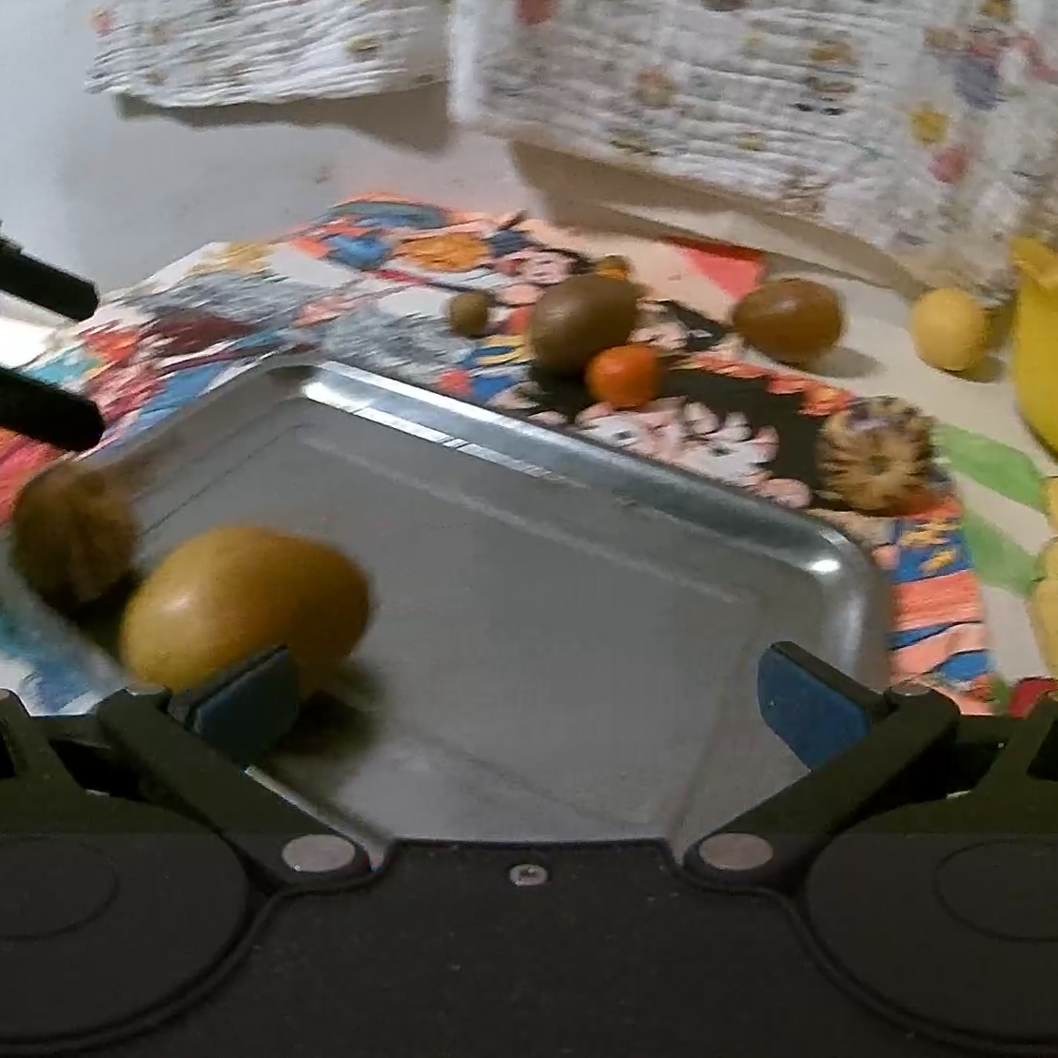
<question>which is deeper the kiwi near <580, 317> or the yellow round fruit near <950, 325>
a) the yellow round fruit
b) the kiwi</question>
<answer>a</answer>
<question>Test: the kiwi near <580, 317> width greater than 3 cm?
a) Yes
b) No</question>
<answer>a</answer>
